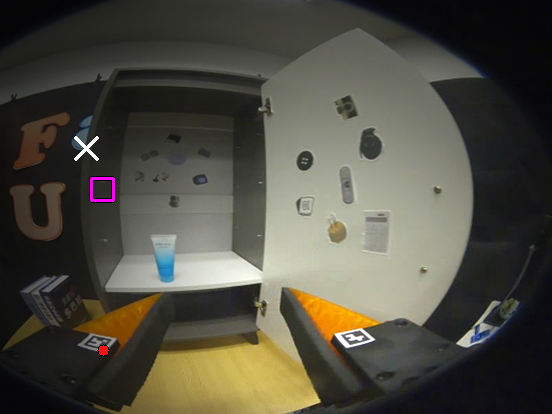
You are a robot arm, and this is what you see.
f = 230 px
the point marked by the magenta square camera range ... 38 cm
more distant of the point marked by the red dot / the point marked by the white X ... The point marked by the white X
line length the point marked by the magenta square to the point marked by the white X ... 13 cm
